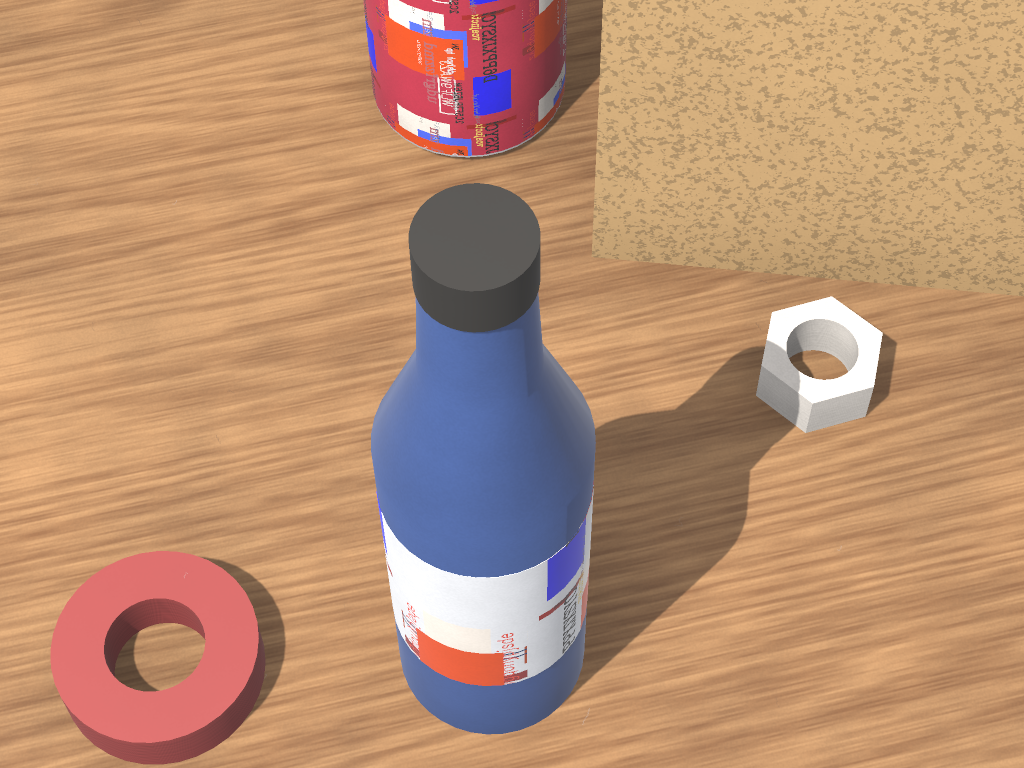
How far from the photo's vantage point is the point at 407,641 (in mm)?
607

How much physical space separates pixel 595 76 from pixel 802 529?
0.207 meters

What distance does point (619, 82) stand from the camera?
646 millimetres

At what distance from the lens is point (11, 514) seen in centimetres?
67.9

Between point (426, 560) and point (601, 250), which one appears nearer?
point (426, 560)

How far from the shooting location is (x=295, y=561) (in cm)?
66.9

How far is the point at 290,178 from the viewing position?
0.751 m

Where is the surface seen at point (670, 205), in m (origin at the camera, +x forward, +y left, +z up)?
(0.699, -0.055, 0.062)

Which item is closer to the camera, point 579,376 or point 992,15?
point 992,15

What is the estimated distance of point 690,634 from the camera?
65.4 cm

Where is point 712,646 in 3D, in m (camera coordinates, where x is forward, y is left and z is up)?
(0.652, -0.065, -0.085)

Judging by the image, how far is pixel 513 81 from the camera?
71.9 cm

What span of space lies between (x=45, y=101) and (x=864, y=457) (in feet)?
1.114

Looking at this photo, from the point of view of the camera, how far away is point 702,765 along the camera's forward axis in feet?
2.069

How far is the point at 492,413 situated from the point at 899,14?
0.203 metres

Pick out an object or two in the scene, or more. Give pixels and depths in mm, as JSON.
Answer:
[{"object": "nut", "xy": [832, 338], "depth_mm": 700}]

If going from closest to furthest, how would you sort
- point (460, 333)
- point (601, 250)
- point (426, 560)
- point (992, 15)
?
point (460, 333) → point (426, 560) → point (992, 15) → point (601, 250)

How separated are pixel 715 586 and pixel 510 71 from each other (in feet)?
0.648
